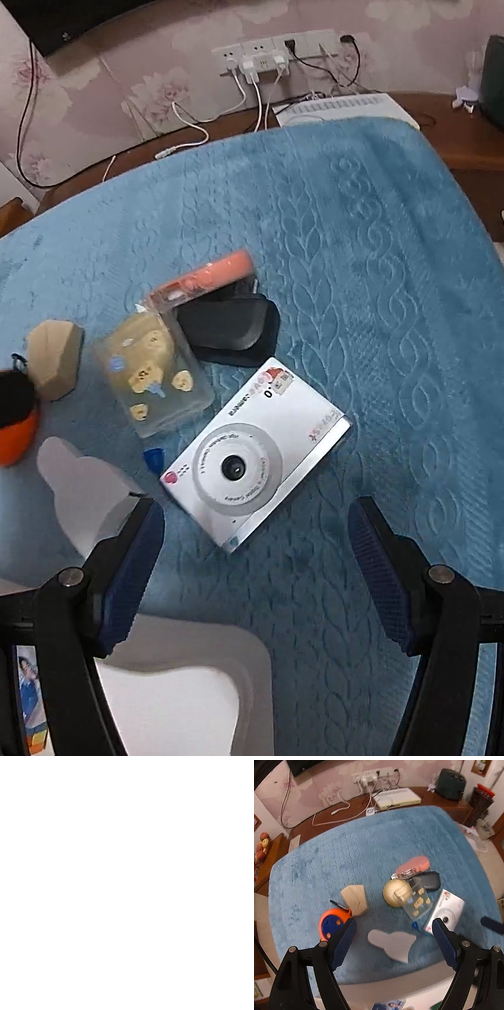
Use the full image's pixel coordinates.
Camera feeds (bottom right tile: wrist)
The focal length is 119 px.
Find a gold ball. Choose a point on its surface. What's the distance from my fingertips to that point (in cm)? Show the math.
Where the fingertips would meet: pixel (393, 919), depth ~ 13.1 cm
Gold ball: pixel (396, 892), depth ~ 21.3 cm
Forward = object depth - fingertip depth = 21.3 - 13.1 = 8.2 cm
Right of the fingertips ~ 0.5 cm
Down from the fingertips ~ -2.7 cm
Distance = sqrt(forward**2 + right**2 + down**2) = sqrt(8.2**2 + 0.5**2 + (-2.7)**2) = 8.6 cm
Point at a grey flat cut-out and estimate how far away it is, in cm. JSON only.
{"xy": [393, 942], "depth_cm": 19.1}
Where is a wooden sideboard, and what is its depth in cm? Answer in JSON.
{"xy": [440, 801], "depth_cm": 74.5}
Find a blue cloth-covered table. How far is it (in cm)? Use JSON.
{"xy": [354, 856], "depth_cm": 25.4}
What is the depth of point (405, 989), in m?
0.127
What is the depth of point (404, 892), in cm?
21.4
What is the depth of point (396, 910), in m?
0.223
